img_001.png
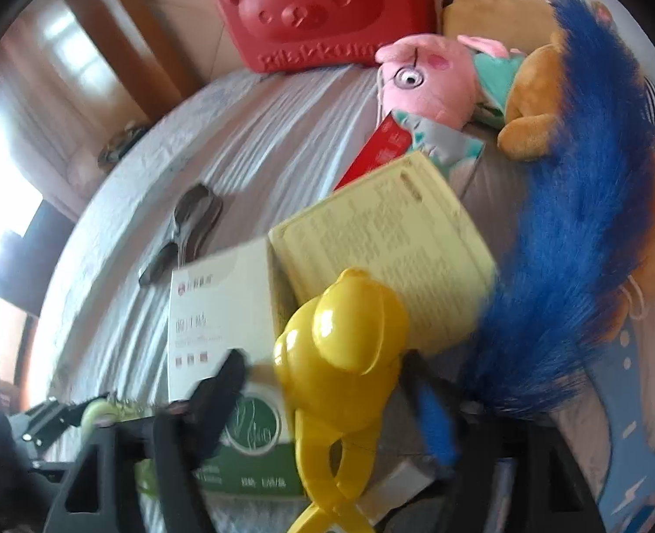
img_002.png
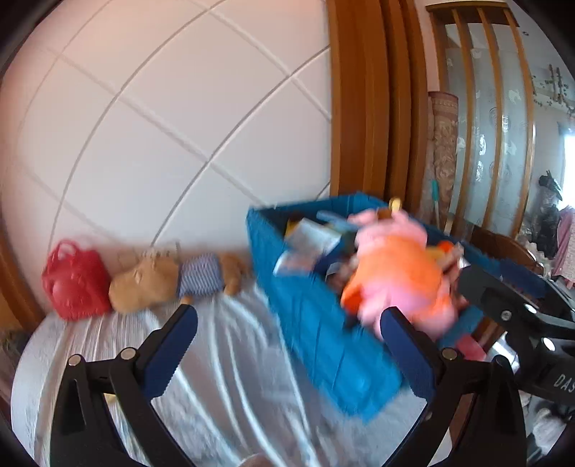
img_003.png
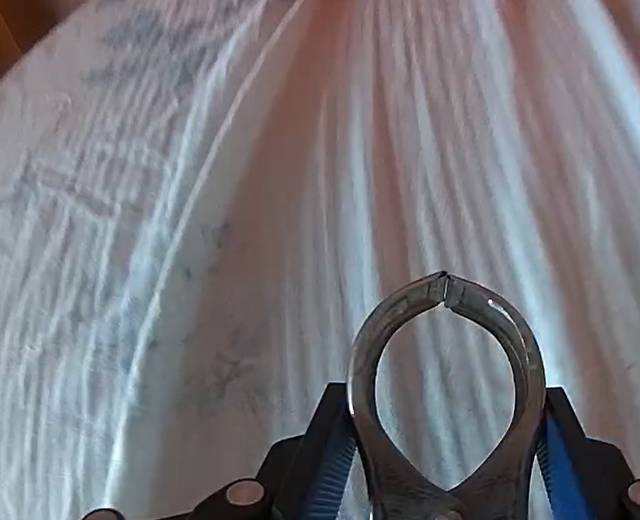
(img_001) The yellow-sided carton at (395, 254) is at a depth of 12.8 cm.
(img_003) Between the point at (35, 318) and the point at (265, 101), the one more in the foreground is the point at (35, 318).
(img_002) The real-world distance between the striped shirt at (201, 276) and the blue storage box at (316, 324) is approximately 48.5 cm.
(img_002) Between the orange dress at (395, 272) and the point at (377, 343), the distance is 8.0 cm.
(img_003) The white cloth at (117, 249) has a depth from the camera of 21.7 cm.
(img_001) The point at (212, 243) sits 20.5 cm from the camera.
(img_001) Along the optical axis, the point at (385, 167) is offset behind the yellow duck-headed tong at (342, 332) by 5.4 cm.
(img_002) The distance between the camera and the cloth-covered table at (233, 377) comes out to 44.9 cm.
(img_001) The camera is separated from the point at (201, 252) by 20.4 cm.
